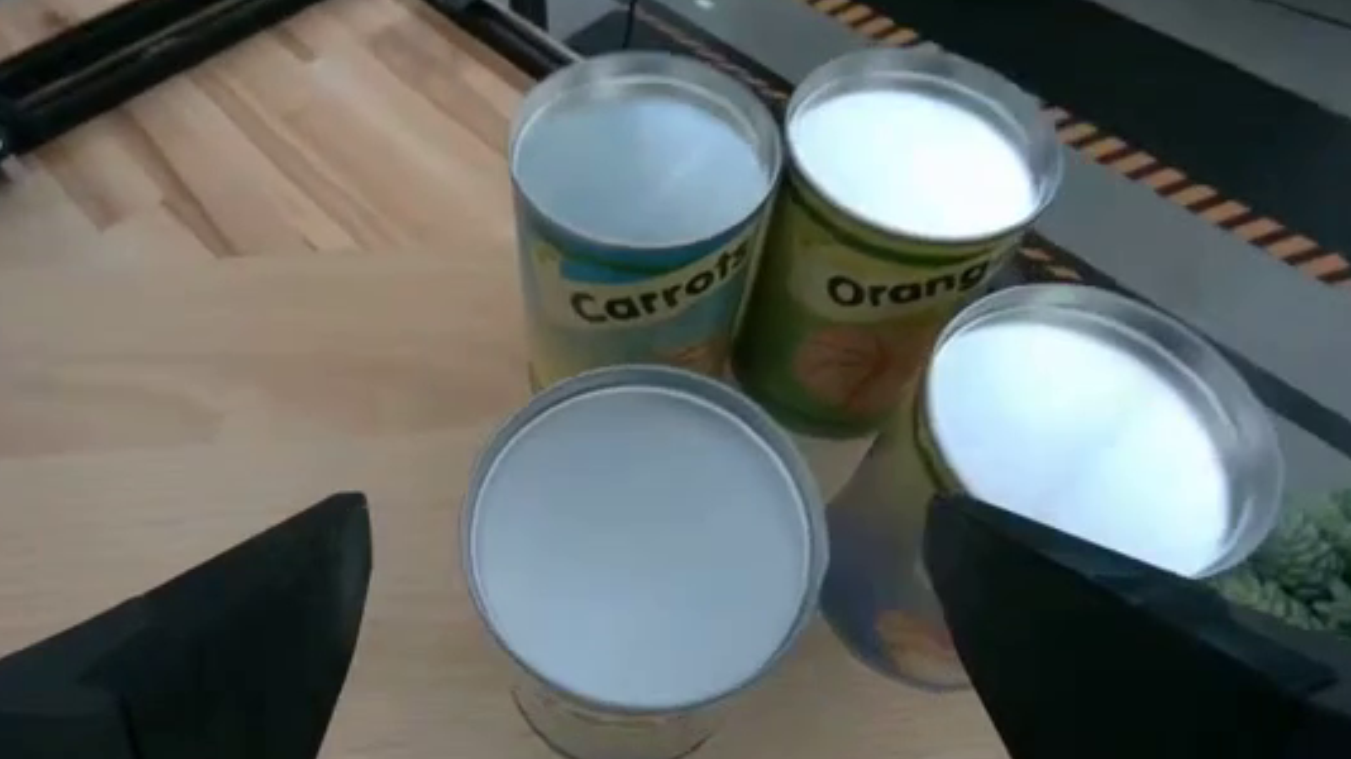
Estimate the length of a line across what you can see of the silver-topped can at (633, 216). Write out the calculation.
Real span ≈ 6.2 cm
Edge pixels: (518, 225), (768, 207)
Apparent span = sqrt((768 - 518)^2 + (225 - 207)^2) = 251 px
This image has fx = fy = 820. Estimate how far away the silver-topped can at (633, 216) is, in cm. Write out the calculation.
Distance from the camera = focal length * real span / apparent span = 820 * 6.2 / 251 = 20.3 cm
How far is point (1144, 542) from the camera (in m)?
0.16
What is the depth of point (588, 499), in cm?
16.2
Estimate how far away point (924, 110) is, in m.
0.21
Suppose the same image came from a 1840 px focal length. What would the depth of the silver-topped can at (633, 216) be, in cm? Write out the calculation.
Distance from the camera = focal length * real span / apparent span = 1840 * 6.2 / 251 = 45.5 cm
